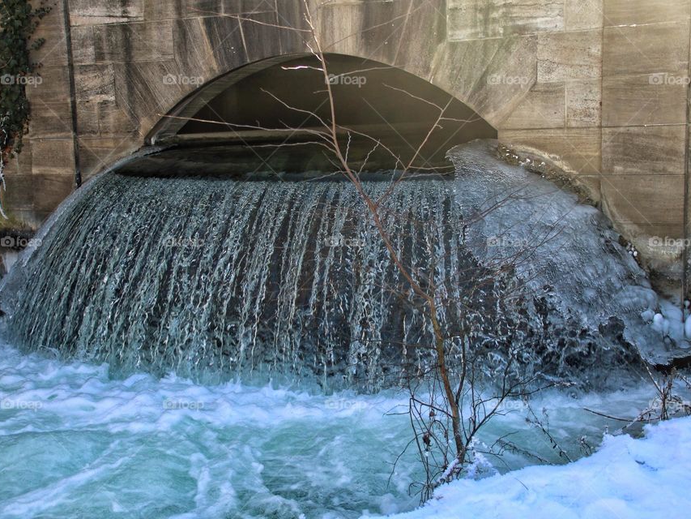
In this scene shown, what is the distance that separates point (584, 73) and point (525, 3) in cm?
62

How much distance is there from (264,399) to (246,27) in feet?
9.72

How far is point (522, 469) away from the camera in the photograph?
3.13 metres

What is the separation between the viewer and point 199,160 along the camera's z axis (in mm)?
6049

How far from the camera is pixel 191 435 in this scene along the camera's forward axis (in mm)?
3987

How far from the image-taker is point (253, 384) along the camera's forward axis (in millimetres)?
4524

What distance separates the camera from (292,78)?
25.8 ft

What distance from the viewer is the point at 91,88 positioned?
20.6 ft

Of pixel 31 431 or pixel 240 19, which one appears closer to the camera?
pixel 31 431

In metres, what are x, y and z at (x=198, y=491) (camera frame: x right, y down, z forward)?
(-0.70, 1.10, 3.47)

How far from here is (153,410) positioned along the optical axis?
425 cm

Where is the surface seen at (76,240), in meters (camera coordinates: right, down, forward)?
(-2.04, -0.14, 5.51)

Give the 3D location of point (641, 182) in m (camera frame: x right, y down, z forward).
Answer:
(2.02, -0.52, 5.06)

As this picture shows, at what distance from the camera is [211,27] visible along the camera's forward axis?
5.78 meters

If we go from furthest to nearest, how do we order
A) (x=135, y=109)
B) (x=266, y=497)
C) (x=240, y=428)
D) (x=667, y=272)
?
(x=135, y=109), (x=667, y=272), (x=240, y=428), (x=266, y=497)

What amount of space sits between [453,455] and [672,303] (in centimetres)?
248

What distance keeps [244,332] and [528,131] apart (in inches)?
97.0

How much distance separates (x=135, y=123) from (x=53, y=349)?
84.4 inches

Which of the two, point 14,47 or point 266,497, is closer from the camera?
point 266,497

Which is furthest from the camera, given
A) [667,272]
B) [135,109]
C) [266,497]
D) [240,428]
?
[135,109]

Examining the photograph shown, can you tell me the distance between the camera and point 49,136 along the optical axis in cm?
654

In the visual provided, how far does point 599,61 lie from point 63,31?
14.4 feet
